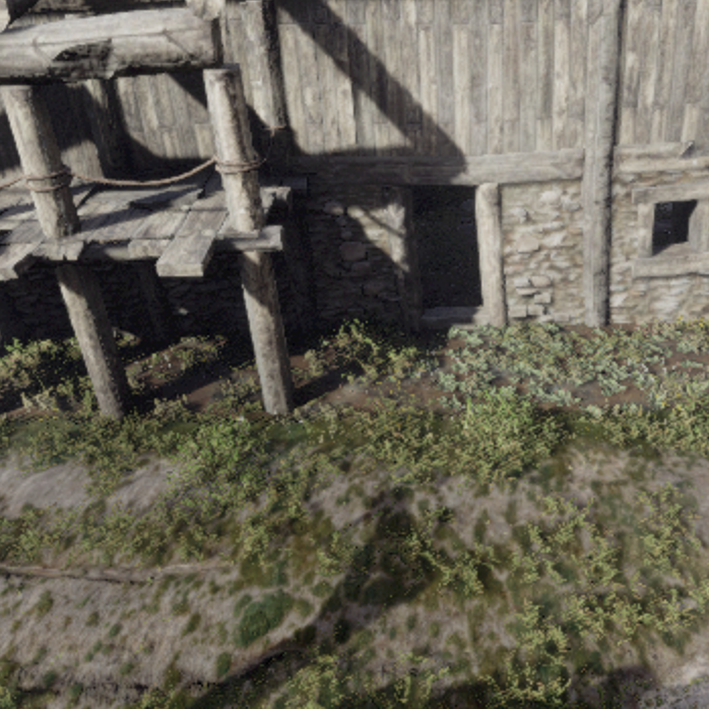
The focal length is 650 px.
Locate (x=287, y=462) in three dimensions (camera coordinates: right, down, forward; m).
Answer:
(-0.82, 1.43, 8.63)

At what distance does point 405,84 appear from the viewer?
9736mm

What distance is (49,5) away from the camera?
9.79 m

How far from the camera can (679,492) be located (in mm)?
7254

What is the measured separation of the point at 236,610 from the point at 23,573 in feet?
8.36

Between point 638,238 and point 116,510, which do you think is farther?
point 638,238

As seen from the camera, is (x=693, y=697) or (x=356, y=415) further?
(x=356, y=415)

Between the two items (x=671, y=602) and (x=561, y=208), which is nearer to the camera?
(x=671, y=602)

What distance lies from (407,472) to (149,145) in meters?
6.24

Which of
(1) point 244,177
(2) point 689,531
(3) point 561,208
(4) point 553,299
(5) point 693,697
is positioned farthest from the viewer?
(4) point 553,299

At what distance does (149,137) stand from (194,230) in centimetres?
253

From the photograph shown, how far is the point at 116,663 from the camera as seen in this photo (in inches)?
256

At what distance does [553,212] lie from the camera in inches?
403

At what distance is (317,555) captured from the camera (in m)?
7.32

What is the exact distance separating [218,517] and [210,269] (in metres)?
4.79

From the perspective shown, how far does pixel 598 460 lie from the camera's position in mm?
7984

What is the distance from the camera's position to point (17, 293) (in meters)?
11.8

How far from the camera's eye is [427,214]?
56.1 ft

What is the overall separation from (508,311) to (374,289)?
2337mm

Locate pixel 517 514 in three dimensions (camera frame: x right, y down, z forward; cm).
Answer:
(195, 192, 742)

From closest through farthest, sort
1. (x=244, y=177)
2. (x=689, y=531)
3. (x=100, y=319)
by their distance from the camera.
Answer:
1. (x=689, y=531)
2. (x=244, y=177)
3. (x=100, y=319)

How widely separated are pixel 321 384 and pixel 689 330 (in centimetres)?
636

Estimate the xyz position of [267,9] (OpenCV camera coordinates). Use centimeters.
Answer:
(-106, -454, 941)
